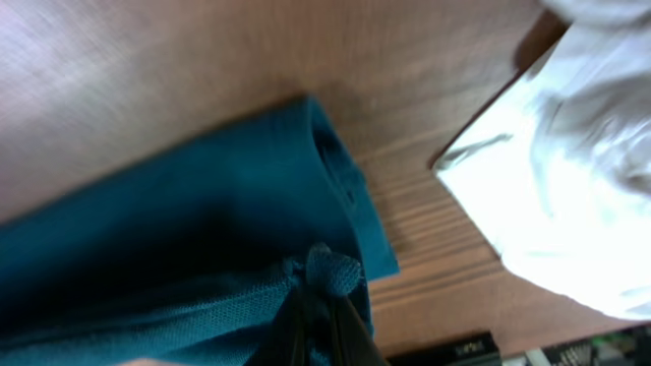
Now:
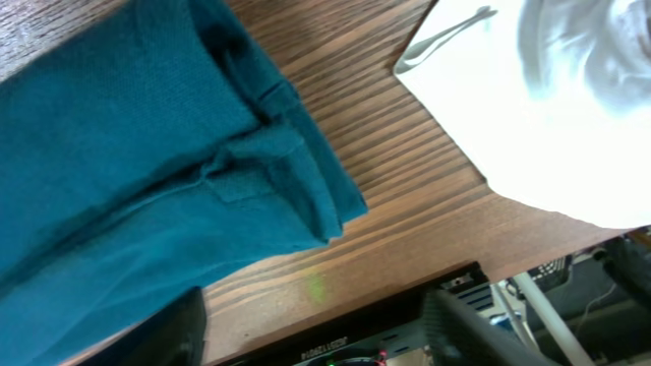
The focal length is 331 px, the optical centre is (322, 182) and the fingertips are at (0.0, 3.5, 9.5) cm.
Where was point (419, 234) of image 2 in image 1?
[438, 297]
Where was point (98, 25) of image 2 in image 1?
[246, 120]
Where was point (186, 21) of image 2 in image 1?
[308, 132]
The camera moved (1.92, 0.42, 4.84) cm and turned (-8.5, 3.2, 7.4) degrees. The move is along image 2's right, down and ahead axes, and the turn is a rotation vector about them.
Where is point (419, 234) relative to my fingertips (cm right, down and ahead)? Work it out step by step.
Same point in image 1: (438, 297)
Lens distortion: small
Corrected for the turn = (438, 297) rotated by (8.5, -3.2, -7.4) degrees = (424, 229)
Disparity in x = 424 − 419 = 5 px, too small to triangulate
Depth ≈ 23.4 cm
Right of the camera = (x − centre x) × depth ÷ focal length = (419 − 322) × 23.4 ÷ 331 = 6.9 cm
Down from the camera = (y − centre y) × depth ÷ focal length = (234 − 182) × 23.4 ÷ 331 = 3.7 cm
Offset = (right, down, depth) − fingertips = (6.9, 3.7, 23.4) − (0.0, 3.5, 9.5) = (6.9, 0.2, 13.9) cm
If I closed now, would that point be between the fingertips? no
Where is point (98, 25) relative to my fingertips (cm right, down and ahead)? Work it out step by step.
Same point in image 1: (246, 120)
Lens distortion: small
Corrected for the turn = (246, 120) rotated by (8.5, -3.2, -7.4) degrees = (212, 78)
Disparity in x = 212 − 98 = 114 px
Pixels from centre = 212 − 322 = -110 px
Depth = (focal length × move right − pixels from centre × move ahead) ÷ disparity = (331 × 1.92 − (-110) × 4.84) ÷ 114 = (635.52 − (-532.4)) ÷ 114 = 1167.92 ÷ 114 = 10.2 cm
Right of the camera = (x − centre x) × depth ÷ focal length = (98 − 322) × 10.2 ÷ 331 = -6.9 cm
Down from the camera = (y − centre y) × depth ÷ focal length = (25 − 182) × 10.2 ÷ 331 = -4.8 cm
Offset = (right, down, depth) − fingertips = (-6.9, -4.8, 10.2) − (0.0, 3.5, 9.5) = (-6.9, -8.3, 0.7) cm
If I closed now, would that point be between the fingertips? no
